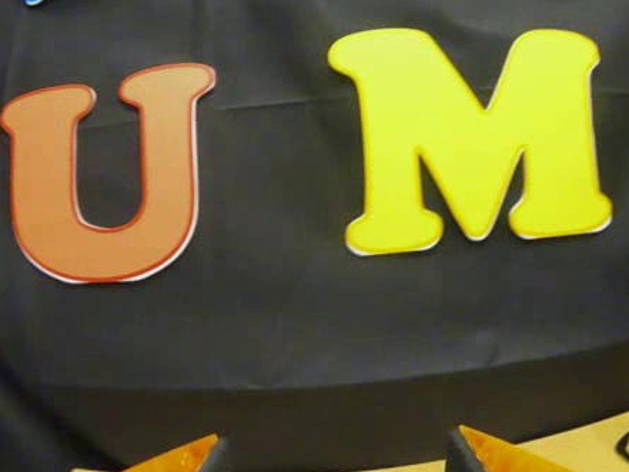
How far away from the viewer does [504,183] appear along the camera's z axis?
0.504 m

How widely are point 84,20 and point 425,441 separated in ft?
2.610

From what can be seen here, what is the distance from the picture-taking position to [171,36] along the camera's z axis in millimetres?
503

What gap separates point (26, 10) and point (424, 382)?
808 millimetres

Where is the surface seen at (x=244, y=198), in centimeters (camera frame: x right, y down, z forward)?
(-7.9, -4.8, 51.2)

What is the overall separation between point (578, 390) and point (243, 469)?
1.629ft

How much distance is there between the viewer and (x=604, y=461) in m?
0.470

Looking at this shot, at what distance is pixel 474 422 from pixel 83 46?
0.778 meters

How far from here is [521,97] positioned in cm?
48.9

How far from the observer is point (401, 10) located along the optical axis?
0.482 meters

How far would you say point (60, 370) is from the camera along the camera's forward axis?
0.515 meters

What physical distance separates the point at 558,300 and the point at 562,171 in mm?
186

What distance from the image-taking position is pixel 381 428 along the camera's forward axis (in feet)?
1.774

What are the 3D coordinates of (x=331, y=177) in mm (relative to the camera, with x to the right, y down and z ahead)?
(19, -75, 512)

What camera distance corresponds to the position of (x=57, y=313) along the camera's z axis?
1.670ft

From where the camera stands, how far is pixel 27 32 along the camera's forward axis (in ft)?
1.618

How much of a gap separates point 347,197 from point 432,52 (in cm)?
22.2

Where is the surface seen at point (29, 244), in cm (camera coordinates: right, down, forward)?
(-36.3, 1.1, 50.1)
